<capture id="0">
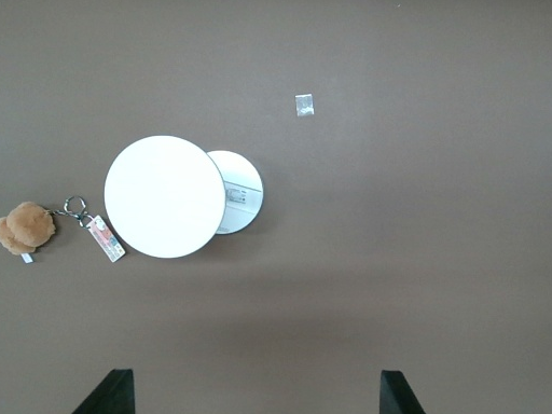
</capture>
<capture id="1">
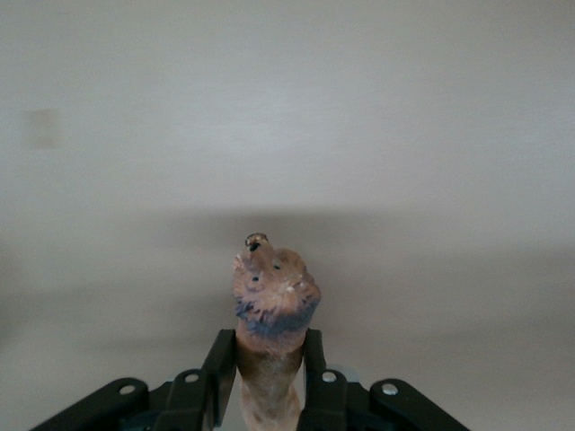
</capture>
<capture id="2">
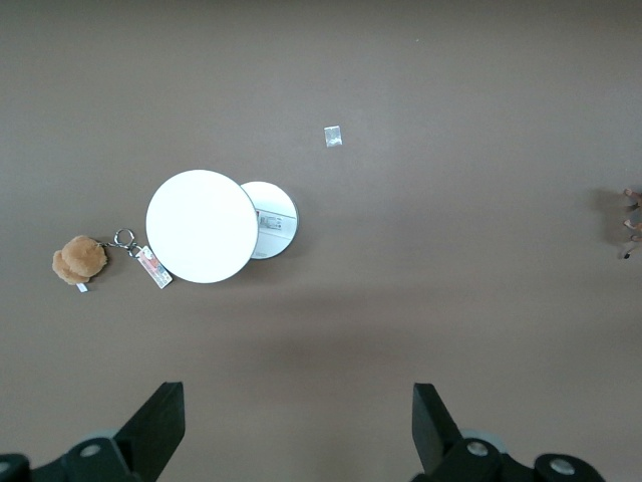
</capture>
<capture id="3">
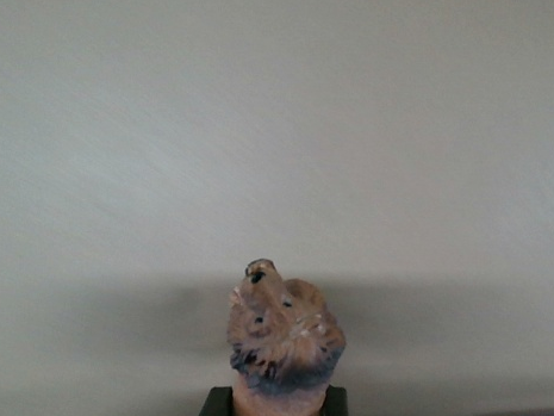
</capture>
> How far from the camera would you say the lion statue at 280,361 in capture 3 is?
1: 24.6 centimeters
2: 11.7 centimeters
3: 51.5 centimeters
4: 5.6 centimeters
2
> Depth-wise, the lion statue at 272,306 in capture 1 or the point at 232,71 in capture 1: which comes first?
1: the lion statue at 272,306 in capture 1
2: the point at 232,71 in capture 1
1
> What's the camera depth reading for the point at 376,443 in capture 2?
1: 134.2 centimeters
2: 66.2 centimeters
2
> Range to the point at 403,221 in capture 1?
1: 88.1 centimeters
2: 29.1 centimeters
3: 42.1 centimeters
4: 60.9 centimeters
2
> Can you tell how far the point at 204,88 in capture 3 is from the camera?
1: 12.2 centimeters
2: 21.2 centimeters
2
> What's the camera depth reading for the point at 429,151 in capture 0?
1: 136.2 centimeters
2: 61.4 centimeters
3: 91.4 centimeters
2
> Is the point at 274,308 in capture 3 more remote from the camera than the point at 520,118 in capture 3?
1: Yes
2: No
2
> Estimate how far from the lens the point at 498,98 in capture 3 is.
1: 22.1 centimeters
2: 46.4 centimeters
1
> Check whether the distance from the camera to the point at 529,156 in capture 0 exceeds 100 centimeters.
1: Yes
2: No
2
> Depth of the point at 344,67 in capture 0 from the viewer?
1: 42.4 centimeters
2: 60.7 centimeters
2
